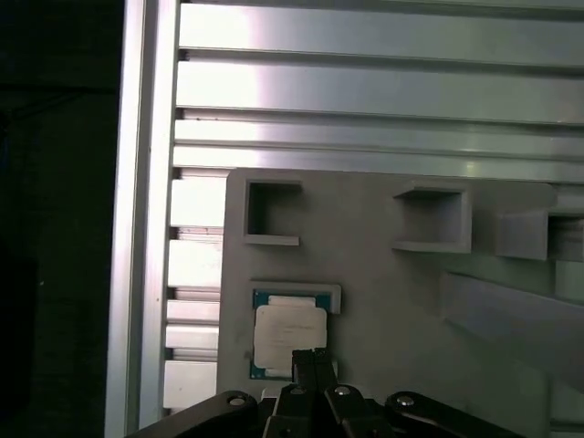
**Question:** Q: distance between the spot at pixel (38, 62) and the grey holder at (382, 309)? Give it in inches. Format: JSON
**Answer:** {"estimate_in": 50.5}

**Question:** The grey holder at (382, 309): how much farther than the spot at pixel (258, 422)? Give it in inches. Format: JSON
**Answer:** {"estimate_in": 5.1}

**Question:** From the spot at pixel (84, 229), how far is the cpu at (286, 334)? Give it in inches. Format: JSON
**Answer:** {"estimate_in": 41.5}

